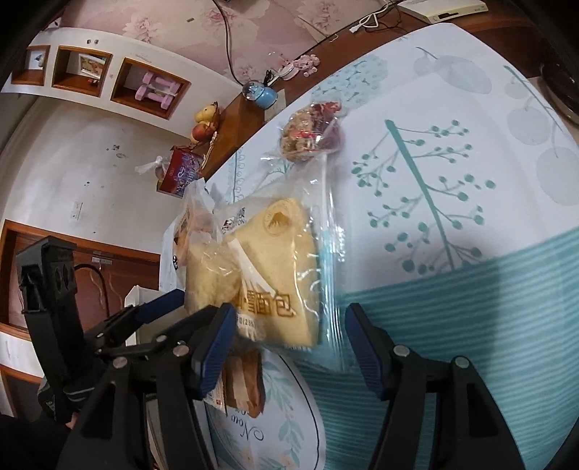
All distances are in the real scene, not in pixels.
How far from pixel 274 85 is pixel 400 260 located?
3.622ft

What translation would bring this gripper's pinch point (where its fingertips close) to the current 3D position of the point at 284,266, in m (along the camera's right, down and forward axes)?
(-0.004, -0.026, 0.001)

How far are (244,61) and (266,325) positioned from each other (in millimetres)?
1165

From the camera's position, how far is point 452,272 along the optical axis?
0.287ft

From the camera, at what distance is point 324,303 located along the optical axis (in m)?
0.121

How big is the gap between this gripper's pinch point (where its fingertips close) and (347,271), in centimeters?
4.1

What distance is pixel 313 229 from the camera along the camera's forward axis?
130 millimetres

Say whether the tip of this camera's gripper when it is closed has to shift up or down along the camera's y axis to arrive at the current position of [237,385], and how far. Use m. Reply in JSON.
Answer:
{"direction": "down", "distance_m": 0.081}

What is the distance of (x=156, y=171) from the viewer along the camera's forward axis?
2.943 ft

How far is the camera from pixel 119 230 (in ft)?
5.007

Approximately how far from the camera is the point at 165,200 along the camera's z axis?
1934mm

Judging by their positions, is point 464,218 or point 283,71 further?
point 283,71

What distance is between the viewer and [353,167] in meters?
0.140

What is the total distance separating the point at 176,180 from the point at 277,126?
2.664ft

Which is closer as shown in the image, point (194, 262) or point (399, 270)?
point (399, 270)

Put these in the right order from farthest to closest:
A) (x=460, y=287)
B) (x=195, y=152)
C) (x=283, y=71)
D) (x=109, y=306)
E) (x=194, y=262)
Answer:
(x=109, y=306), (x=195, y=152), (x=283, y=71), (x=194, y=262), (x=460, y=287)

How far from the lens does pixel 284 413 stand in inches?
5.63

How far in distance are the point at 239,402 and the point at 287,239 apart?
5.83 inches

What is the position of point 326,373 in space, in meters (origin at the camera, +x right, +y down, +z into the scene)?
(0.024, 0.081, 0.127)

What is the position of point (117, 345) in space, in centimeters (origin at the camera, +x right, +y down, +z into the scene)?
(-15.1, 8.5, 13.6)

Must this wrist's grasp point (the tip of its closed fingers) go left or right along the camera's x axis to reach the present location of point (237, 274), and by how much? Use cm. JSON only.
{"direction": "left", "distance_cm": 3.8}

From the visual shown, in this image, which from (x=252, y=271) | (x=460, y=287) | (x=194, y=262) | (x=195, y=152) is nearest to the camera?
(x=460, y=287)

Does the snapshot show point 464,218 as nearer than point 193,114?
Yes

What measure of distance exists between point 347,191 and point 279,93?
923 mm

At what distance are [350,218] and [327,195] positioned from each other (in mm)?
22

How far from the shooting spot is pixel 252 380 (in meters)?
0.161

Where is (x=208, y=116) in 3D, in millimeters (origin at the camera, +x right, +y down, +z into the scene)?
(-364, -591, 814)
